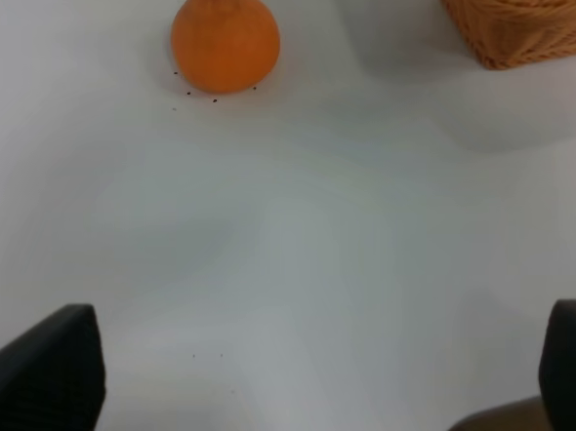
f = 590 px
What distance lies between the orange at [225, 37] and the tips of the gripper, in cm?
The fingertips are 34.0 centimetres from the orange at [225, 37].

